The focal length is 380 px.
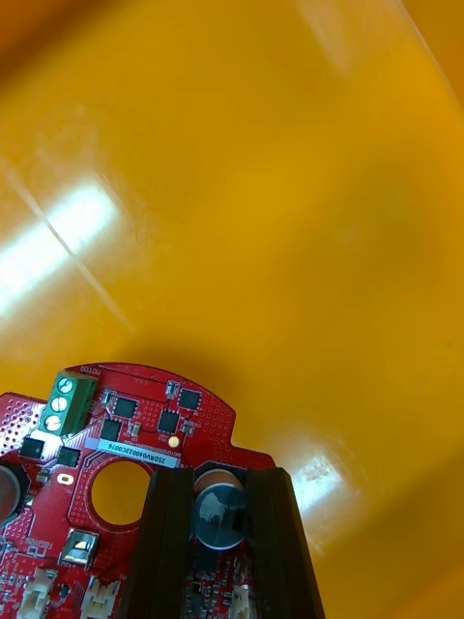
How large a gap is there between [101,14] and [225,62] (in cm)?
4.4

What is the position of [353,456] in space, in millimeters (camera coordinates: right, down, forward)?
(54, 64, 155)

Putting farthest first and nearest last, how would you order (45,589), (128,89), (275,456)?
(275,456), (128,89), (45,589)

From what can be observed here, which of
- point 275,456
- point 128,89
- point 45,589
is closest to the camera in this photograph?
point 45,589

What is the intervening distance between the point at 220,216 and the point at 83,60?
0.070 metres

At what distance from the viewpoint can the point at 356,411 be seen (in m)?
0.153

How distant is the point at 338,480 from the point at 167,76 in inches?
6.60

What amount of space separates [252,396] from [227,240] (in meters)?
0.061

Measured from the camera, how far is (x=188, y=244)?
13.9 centimetres

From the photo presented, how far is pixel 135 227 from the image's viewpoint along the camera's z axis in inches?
5.36

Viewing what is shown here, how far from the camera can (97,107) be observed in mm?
130

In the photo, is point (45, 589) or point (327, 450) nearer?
point (45, 589)

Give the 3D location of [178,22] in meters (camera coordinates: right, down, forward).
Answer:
(-0.015, -0.095, 0.129)

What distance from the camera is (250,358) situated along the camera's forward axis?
0.146 m

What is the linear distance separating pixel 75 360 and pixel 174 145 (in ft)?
0.281

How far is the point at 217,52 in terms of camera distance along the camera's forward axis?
0.431 feet

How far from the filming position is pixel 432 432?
0.157 metres

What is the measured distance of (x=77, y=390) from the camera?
103mm

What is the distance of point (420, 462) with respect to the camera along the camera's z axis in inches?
6.22

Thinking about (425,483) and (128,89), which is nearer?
(128,89)

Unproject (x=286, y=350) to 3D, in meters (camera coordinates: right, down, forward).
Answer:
(0.025, 0.019, 0.147)

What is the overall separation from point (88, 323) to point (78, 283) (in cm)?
1.5
